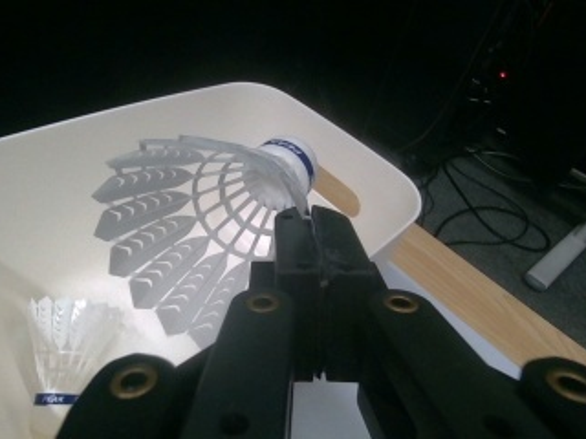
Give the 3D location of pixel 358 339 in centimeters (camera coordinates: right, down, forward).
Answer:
(1.2, 2.3, 7.7)

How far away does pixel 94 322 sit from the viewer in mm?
254

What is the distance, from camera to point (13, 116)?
88.1 centimetres

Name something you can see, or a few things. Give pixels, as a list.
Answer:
- shuttlecock (193, 227)

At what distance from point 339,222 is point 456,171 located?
1.809m

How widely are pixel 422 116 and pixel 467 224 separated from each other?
1.453ft

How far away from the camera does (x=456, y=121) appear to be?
1559 mm

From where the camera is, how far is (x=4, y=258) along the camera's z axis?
26.0 cm

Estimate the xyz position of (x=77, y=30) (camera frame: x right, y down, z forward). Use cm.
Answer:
(-49.7, -43.8, 88.4)

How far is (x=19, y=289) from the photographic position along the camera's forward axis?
11.05 inches

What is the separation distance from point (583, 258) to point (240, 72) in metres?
1.379

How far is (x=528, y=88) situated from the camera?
1664mm

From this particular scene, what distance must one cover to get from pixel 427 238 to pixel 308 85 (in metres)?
1.243

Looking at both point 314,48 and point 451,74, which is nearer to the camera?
point 451,74

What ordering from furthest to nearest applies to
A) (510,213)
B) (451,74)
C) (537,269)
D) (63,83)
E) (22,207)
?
(510,213)
(537,269)
(451,74)
(63,83)
(22,207)

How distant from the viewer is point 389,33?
1.302 meters

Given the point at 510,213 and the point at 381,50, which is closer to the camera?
the point at 381,50

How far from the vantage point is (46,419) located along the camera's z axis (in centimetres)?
23.3
